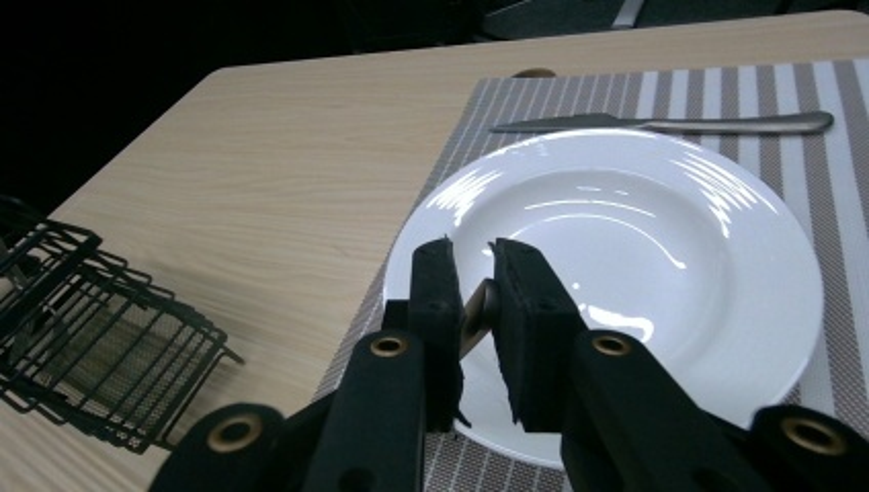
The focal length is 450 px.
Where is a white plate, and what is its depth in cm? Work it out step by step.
Pixel: (671, 240)
Edges: (441, 186), (821, 322)
Apparent span = sqrt((821 - 441)^2 + (322 - 186)^2) = 404 px
Actual span: about 20.9 cm
Distance from the camera = focal length * actual span / apparent span = 450 * 20.9 / 404 = 23.3 cm
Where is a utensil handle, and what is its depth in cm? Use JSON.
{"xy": [810, 121], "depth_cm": 28.3}
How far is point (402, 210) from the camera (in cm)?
35.8
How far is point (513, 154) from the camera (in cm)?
30.7
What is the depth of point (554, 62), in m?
0.431
